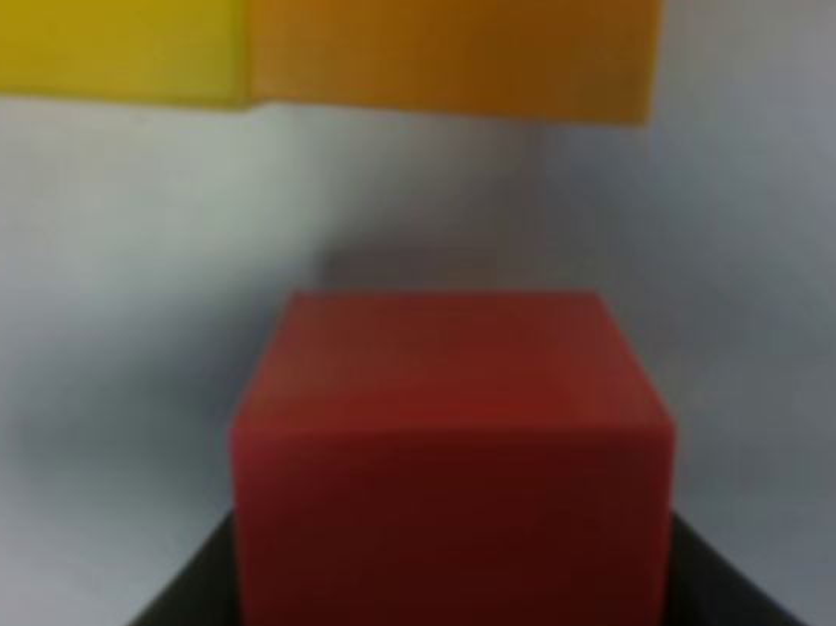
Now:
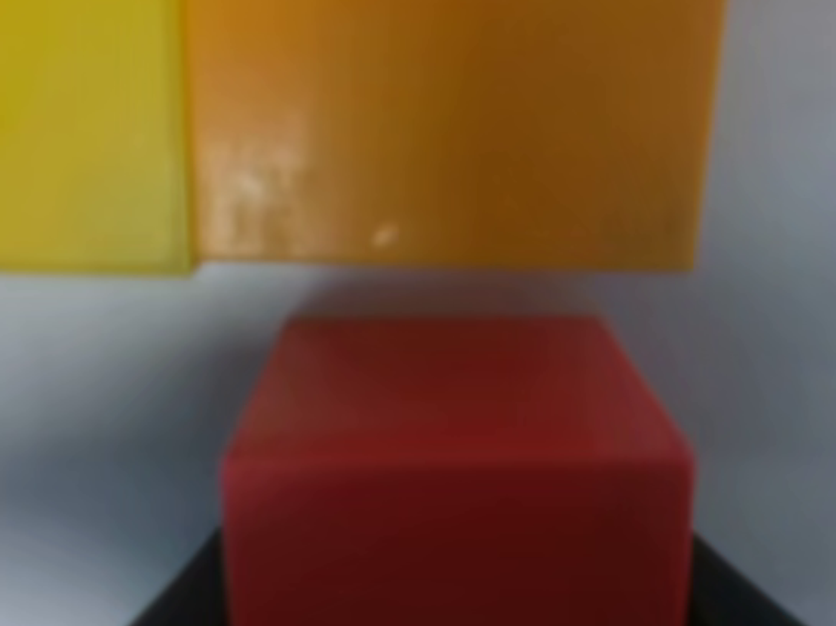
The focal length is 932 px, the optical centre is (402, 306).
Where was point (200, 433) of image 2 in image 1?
[247, 300]
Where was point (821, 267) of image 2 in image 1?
[765, 176]
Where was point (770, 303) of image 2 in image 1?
[724, 204]
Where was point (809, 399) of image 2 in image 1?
[753, 288]
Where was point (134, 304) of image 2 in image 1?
[199, 186]
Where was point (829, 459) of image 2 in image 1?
[768, 340]
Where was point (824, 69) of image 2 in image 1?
[771, 12]
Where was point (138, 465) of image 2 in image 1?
[194, 326]
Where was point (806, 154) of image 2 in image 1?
[755, 81]
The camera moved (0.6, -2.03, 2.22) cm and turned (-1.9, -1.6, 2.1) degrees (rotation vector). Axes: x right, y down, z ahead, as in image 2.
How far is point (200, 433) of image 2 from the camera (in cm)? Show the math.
Match in image 1: (247, 300)
Lens distortion: small
With the camera's turn undone = (247, 300) rotated by (1.9, 1.6, -2.1) degrees = (273, 274)
Parallax in y = 274 - 433 = -159 px
Pixels from centre = 274 - 306 = -32 px
Depth = (focal length * move down - pixels from centre * move ahead) / parallax = (932 * (-2.03) - (-32) * 2.22) / (-159) = (-1891.96 - (-71.04)) / (-159) = -1820.92 / (-159) = 11.5 cm
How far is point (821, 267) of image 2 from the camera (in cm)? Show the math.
Match in image 1: (765, 176)
Lens distortion: small
With the camera's turn undone = (765, 176) rotated by (1.9, 1.6, -2.1) degrees = (792, 129)
Parallax in y = 129 - 267 = -138 px
Pixels from centre = 129 - 306 = -177 px
Depth = (focal length * move down - pixels from centre * move ahead) / parallax = (932 * (-2.03) - (-177) * 2.22) / (-138) = (-1891.96 - (-392.94)) / (-138) = -1499.02 / (-138) = 10.9 cm
